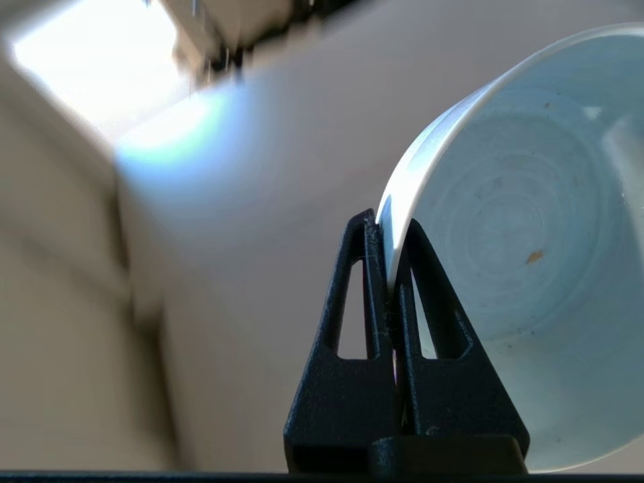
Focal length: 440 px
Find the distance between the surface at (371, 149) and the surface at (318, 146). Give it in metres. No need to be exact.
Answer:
0.07 m
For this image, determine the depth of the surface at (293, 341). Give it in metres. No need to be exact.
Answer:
0.40 m
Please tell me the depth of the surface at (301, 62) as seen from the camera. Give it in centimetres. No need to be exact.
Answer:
67 cm
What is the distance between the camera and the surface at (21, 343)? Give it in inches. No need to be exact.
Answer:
14 in
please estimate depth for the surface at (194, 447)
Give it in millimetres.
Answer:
377 mm
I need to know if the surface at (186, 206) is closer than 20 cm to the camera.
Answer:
No
